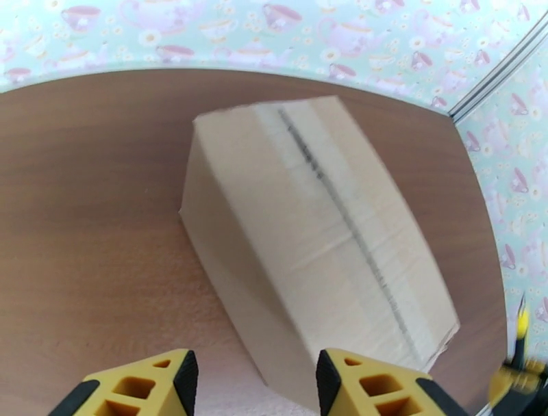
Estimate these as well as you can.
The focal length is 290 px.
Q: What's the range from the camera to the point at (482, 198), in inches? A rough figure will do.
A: ~20 inches
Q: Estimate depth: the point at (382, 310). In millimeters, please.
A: ~172 millimeters
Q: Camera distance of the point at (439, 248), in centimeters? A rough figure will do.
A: ~42 centimeters
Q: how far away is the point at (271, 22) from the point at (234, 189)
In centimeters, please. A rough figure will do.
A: ~37 centimeters
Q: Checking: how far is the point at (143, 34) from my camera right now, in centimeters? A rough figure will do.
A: ~36 centimeters
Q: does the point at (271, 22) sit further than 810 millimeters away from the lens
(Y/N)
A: N
